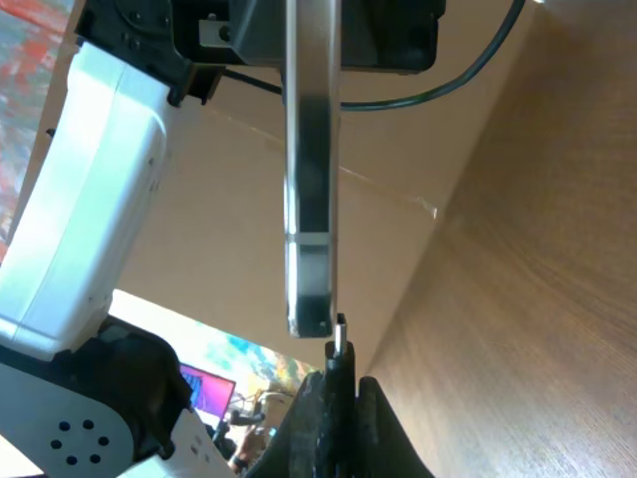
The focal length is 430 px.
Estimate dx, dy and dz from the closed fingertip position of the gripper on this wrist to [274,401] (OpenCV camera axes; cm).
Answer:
(-26.5, 93.0, 248.8)

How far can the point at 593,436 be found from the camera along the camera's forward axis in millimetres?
314

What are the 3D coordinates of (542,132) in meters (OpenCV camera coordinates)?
(0.311, -0.149, 0.575)

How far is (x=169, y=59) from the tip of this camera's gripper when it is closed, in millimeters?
208

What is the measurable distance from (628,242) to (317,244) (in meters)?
0.396

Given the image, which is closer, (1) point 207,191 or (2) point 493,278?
(2) point 493,278

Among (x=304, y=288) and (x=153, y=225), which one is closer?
(x=304, y=288)

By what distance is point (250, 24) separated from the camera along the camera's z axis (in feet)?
0.451

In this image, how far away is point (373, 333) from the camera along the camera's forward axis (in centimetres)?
90.5

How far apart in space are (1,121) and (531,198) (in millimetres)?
2411

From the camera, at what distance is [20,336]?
26.9 centimetres

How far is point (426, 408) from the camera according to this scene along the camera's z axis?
59.2 cm

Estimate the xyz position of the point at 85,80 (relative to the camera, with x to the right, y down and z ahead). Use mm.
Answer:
(-123, -84, 237)

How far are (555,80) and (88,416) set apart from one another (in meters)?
0.670

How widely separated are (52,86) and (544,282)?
843 millimetres

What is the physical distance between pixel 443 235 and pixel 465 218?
74 millimetres

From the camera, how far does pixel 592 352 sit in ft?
1.133

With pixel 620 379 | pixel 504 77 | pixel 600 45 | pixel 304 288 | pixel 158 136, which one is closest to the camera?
pixel 304 288

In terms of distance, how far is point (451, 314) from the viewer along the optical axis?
0.629 meters

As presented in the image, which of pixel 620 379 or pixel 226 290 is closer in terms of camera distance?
pixel 620 379

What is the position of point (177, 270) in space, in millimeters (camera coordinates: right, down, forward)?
(-278, 62, 879)

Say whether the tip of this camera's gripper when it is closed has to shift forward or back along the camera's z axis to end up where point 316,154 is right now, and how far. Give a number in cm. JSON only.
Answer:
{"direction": "back", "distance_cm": 3.5}

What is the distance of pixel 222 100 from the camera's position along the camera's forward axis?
80.8 centimetres

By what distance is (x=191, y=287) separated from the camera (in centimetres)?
88.6

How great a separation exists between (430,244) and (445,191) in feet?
0.361

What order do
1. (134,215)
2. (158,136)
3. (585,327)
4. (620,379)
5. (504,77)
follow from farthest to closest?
1. (504,77)
2. (585,327)
3. (620,379)
4. (134,215)
5. (158,136)

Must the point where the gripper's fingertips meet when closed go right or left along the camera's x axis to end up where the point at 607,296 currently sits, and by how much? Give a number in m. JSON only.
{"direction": "right", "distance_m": 0.243}
